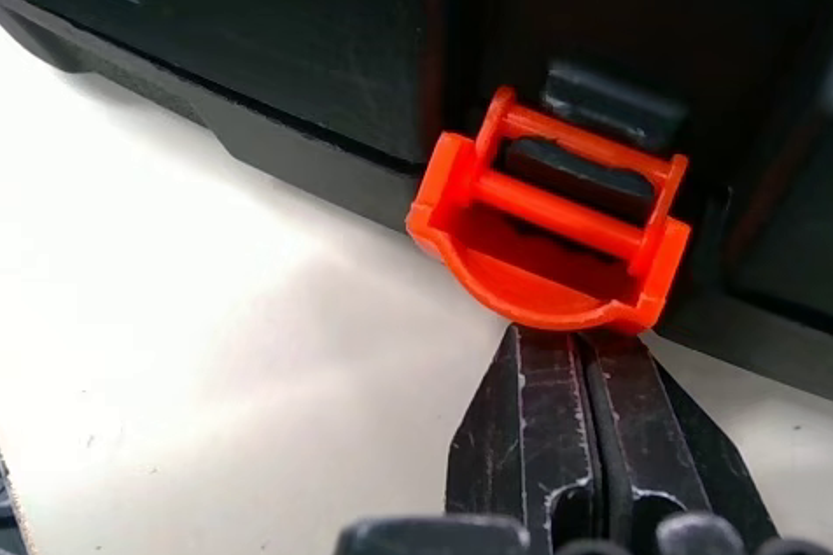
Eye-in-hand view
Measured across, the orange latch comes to 27 millimetres.
